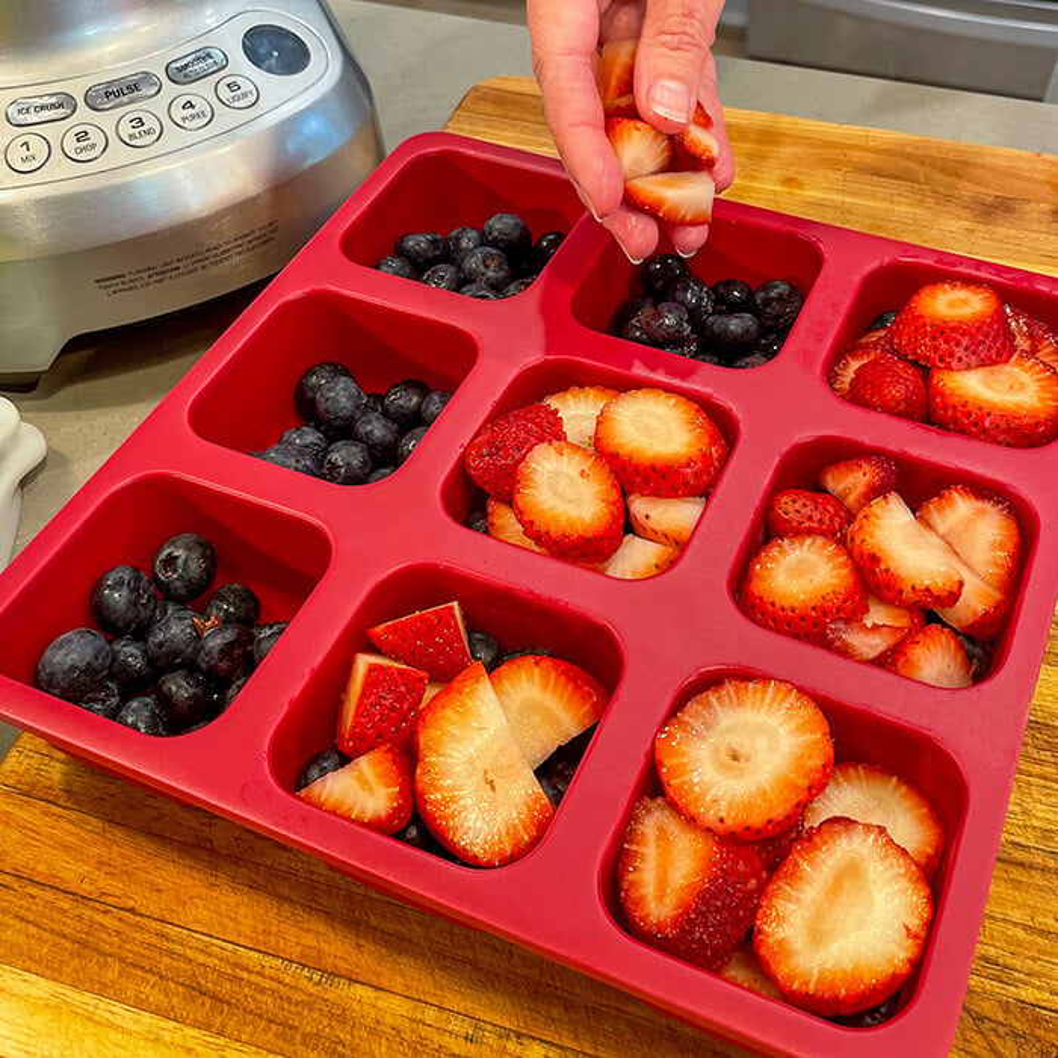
Taking its longest dimension, the sliced strawberry with white center seen at (476, 776) measures about 0.04 metres.
A grasp on the strawberry half seen at (842, 919) requires a jaw opening of about 0.03 metres.
The segment joining the blueberry seen at (73, 664) and the strawberry half seen at (842, 919) has a length of 0.18 metres.
